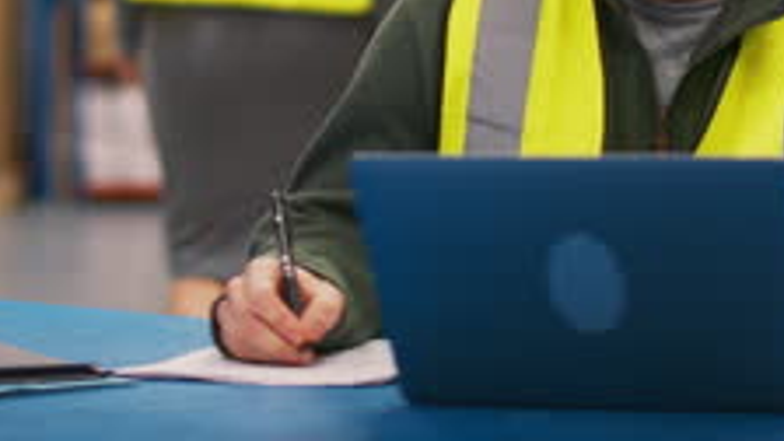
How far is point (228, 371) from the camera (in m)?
1.589
